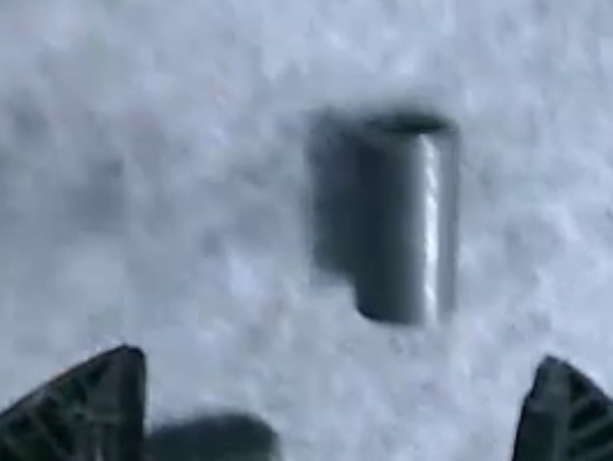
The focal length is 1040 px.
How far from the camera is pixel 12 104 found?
179 millimetres

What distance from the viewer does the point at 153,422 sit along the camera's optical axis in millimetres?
204

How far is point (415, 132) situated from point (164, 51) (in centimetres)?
4.5

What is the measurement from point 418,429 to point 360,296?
3.8 cm

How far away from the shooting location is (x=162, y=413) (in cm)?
20.3

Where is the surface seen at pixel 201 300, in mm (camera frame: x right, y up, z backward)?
(-20, -13, -194)

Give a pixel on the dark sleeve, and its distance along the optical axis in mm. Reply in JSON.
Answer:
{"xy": [397, 213], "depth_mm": 174}

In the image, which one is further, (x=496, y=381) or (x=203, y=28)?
(x=496, y=381)

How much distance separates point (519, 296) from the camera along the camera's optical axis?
19.5cm

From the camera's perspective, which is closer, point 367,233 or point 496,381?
point 367,233

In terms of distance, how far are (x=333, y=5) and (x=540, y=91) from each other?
0.038 meters

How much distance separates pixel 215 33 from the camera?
0.175m

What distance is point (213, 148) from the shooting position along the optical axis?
7.18 inches

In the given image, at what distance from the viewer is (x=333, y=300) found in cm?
19.4

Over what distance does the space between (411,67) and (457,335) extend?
52 mm

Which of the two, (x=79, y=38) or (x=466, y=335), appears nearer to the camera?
(x=79, y=38)

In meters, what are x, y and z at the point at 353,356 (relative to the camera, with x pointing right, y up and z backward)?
(0.009, -0.024, -0.199)

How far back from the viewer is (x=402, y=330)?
0.197 m
